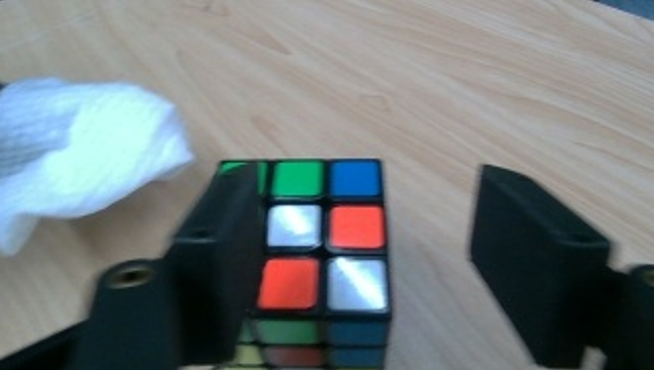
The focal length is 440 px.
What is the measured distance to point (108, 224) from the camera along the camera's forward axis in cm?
20.3

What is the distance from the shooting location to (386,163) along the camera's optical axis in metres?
0.220

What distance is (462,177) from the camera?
21.3 centimetres

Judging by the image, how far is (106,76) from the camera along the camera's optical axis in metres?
0.280

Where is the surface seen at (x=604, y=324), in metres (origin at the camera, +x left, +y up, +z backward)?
(-0.045, -0.022, -0.071)

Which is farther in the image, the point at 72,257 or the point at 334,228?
the point at 72,257

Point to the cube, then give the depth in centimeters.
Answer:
(325, 240), 10.8 centimeters

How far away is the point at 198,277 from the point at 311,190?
0.059m

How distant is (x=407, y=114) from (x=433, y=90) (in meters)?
0.027

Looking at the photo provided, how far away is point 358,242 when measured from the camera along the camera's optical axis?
10.7 centimetres

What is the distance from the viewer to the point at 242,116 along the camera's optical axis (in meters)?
0.248

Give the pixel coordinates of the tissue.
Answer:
(66, 153)

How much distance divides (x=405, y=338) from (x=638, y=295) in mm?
109

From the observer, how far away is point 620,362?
6.5 cm

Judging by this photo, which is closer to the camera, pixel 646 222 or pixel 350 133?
pixel 646 222

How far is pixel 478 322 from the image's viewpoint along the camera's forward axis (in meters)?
0.166

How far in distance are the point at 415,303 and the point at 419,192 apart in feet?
0.186

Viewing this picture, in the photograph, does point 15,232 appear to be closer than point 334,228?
No

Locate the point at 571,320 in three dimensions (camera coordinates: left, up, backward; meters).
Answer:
(-0.040, -0.022, -0.073)
